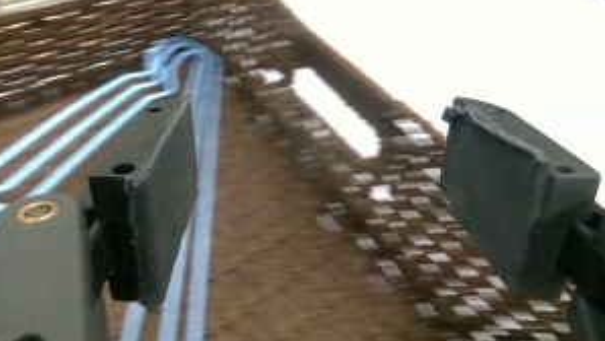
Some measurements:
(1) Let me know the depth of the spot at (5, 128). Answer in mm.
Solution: 314 mm.
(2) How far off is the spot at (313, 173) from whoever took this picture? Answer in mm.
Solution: 306 mm.
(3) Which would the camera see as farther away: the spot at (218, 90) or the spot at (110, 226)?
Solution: The spot at (218, 90).
